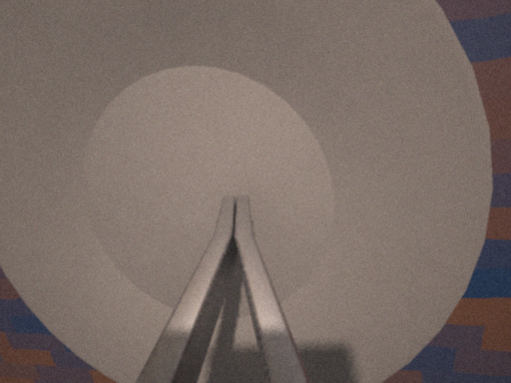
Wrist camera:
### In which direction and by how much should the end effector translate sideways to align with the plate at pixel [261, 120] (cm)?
Right: 1.1 cm

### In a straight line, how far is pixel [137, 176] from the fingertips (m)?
0.053 m

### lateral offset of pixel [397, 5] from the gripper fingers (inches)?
Right: 1.9 in

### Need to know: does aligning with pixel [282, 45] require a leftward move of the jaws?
No

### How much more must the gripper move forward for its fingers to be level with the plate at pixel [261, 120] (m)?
0.022 m

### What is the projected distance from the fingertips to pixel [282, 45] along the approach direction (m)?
0.029 m

